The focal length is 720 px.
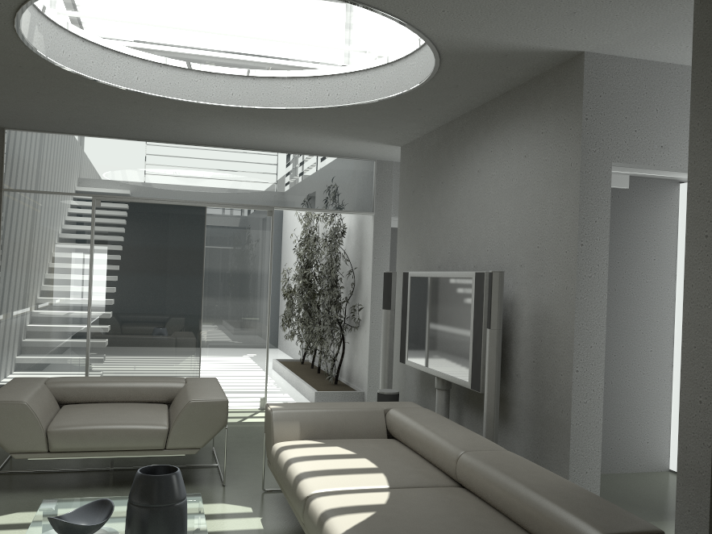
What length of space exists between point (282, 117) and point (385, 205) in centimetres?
221

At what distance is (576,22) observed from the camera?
3.55 metres

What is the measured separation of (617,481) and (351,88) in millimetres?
3258

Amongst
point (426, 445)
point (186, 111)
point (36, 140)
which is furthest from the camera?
point (36, 140)

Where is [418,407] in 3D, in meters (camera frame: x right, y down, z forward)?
(0.40, 0.91, 4.62)

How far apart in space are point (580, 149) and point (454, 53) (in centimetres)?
90

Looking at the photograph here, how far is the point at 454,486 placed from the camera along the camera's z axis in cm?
345

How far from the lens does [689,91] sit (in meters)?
4.16

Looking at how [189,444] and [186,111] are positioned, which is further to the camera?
[186,111]

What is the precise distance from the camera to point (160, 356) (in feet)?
23.5

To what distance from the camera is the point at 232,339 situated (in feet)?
24.1

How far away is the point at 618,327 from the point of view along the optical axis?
422 cm

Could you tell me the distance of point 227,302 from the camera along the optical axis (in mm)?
7347

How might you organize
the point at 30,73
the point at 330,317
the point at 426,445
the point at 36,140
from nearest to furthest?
the point at 426,445
the point at 30,73
the point at 36,140
the point at 330,317

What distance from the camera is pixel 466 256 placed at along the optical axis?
5397 mm

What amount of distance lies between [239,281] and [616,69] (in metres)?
4.46

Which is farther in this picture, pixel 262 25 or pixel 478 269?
pixel 478 269

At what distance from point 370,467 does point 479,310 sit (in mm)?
1412

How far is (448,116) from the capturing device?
18.6ft

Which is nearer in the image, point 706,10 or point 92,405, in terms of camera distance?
point 706,10

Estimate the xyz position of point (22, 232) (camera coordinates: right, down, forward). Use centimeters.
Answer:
(-321, -33, 688)

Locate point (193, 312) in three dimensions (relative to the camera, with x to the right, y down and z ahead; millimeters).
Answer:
(-1655, 463, 7256)

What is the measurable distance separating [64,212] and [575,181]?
5.04 metres
